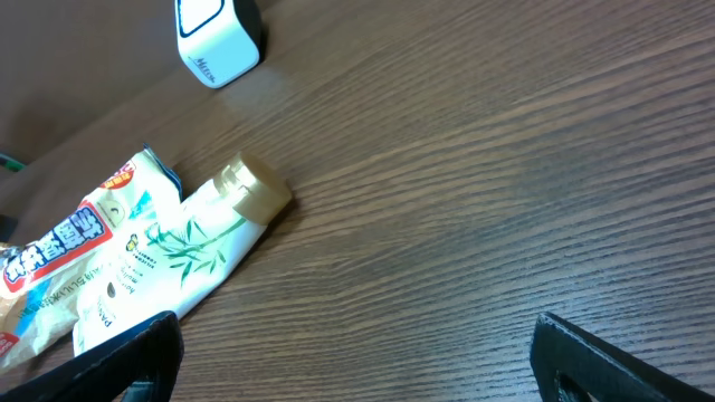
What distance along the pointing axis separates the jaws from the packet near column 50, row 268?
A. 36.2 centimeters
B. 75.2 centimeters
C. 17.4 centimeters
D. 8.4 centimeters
C
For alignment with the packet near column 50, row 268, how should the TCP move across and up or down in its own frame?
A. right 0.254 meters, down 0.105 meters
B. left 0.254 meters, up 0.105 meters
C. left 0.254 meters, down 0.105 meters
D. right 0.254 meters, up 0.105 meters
C
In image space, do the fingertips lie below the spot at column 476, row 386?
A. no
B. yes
A
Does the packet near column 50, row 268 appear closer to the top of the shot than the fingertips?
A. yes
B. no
A
